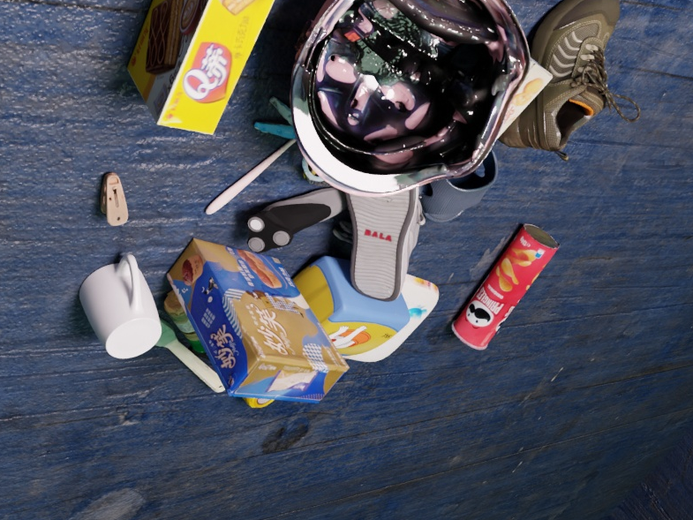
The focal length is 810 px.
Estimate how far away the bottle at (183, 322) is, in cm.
107.9
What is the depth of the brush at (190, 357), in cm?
113.8
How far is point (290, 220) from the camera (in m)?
1.008
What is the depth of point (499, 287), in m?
1.351
